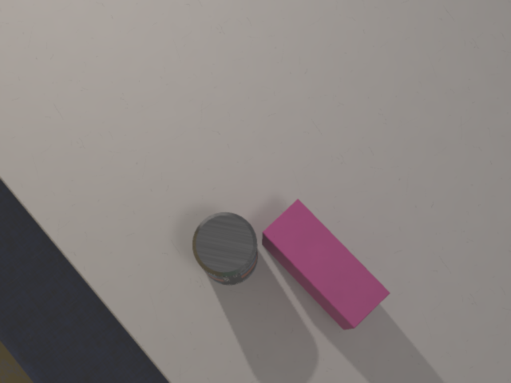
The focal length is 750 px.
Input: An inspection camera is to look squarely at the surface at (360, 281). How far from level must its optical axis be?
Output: approximately 90°
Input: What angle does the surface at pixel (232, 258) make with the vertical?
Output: approximately 90°
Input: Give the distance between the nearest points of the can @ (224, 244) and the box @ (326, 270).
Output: approximately 0.008 m
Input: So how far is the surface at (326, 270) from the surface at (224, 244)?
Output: approximately 0.108 m
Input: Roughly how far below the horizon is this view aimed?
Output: approximately 79°
